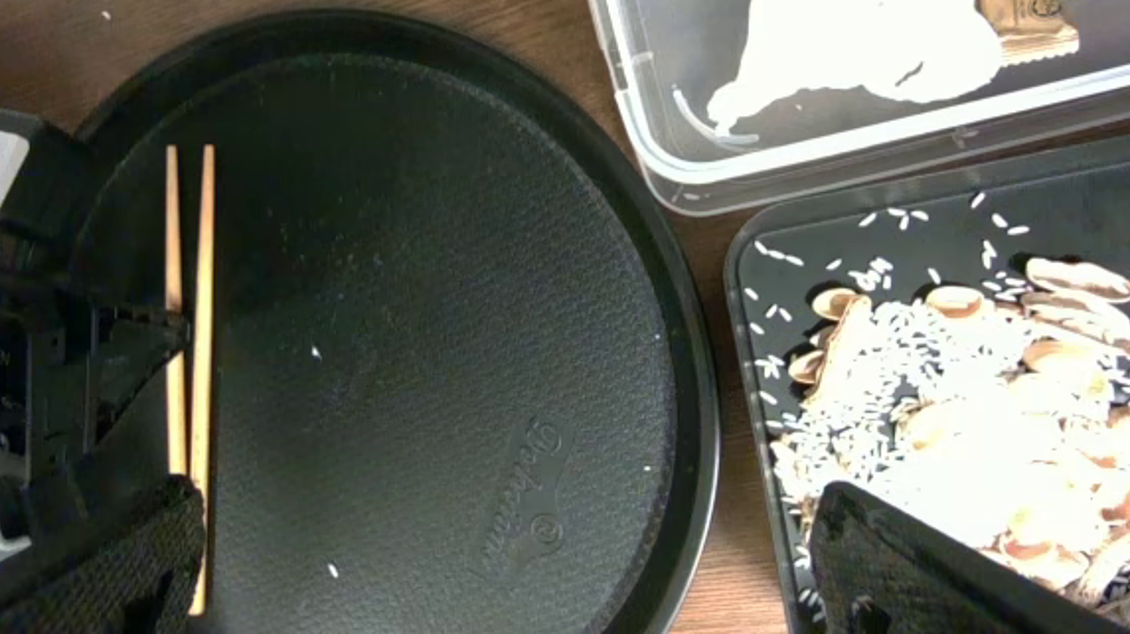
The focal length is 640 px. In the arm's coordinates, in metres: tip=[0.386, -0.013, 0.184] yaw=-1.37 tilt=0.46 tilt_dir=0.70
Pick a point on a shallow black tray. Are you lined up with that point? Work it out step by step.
Shallow black tray: pixel (1059, 190)
Going straight down, the gripper lands at: (605, 347)
Offset right in the image ≈ 0.165 m
Offset up in the image ≈ 0.064 m
Image right, in the arm's axes = (cos(yaw), sin(yaw)) = (cos(-1.37), sin(-1.37)) = (0.199, -0.980)
Image up, in the arm's axes = (-sin(yaw), cos(yaw)) = (0.980, 0.199)
Move = offset right × image right + offset up × image up = 0.165 × (0.199, -0.980) + 0.064 × (0.980, 0.199) = (0.096, -0.149) m
New position = tip + move = (0.386, -0.013) + (0.096, -0.149) = (0.482, -0.162) m
Length of the move = √(0.096² + (-0.149)²) = 0.177 m
Lined up (within 0.02 m)? 0.177 ≥ 0.02, so no
